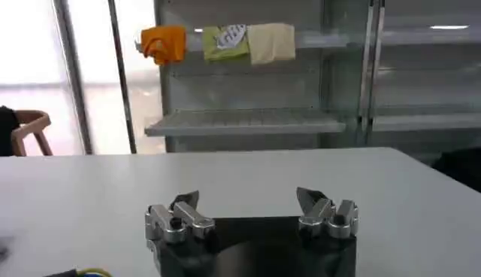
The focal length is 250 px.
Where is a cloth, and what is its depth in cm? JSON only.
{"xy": [271, 37], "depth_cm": 100.9}
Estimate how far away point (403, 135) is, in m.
1.417
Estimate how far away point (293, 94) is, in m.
1.427
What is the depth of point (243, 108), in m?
1.458
